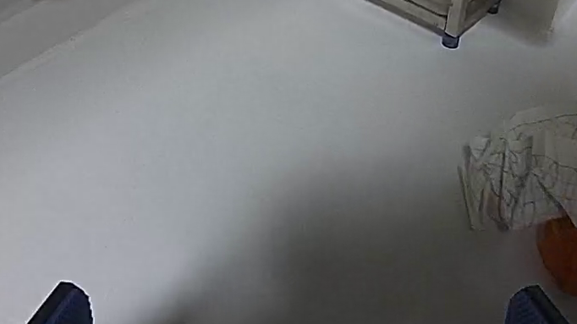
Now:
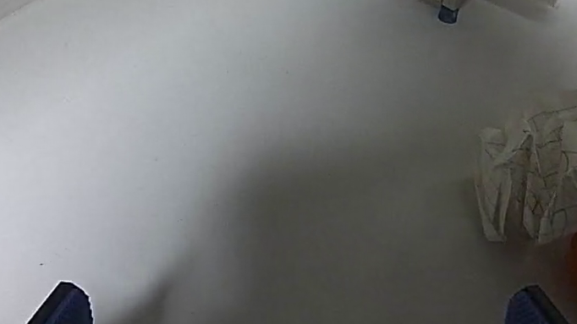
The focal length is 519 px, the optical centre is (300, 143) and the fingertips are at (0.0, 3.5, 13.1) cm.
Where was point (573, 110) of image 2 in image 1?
[546, 121]
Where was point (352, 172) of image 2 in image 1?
[361, 176]
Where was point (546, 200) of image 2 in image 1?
[518, 194]
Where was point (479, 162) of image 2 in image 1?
[466, 165]
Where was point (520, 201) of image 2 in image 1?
[498, 196]
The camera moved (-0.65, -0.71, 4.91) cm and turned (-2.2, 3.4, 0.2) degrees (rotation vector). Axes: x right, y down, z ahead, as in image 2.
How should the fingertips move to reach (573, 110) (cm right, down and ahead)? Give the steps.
Same point in image 1: (546, 121)
Lens distortion: too large to triangulate
Depth ≈ 18.4 cm
Right of the camera ≈ 10.8 cm
Down from the camera ≈ -1.3 cm
Offset = (right, down, depth) - fingertips = (10.8, -1.3, 18.4) - (0.0, 3.5, 13.1) = (10.8, -4.8, 5.3) cm
Between the fingers? no
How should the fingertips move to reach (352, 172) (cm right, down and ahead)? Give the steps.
Same point in image 1: (361, 176)
Lens distortion: small
Without the rotation = (361, 176) rotated by (2.2, -3.4, -0.2) degrees = (330, 156)
Parallax in x = 330 - 352 = -22 px
Pixels from centre = 330 - 300 = 30 px
Depth = (focal length * move right - pixels from centre * move ahead) / parallax = (519 * (-0.65) - 30 * 4.91) / (-22) = (-337.35 - 147.3) / (-22) = -484.65 / (-22) = 22.0 cm
Right of the camera = (x - centre x) * depth / focal length = (352 - 300) * 22.0 / 519 = 2.2 cm
Down from the camera = (y - centre y) * depth / focal length = (172 - 143) * 22.0 / 519 = 1.2 cm
Offset = (right, down, depth) - fingertips = (2.2, 1.2, 22.0) - (0.0, 3.5, 13.1) = (2.2, -2.3, 8.9) cm
Between the fingers? no
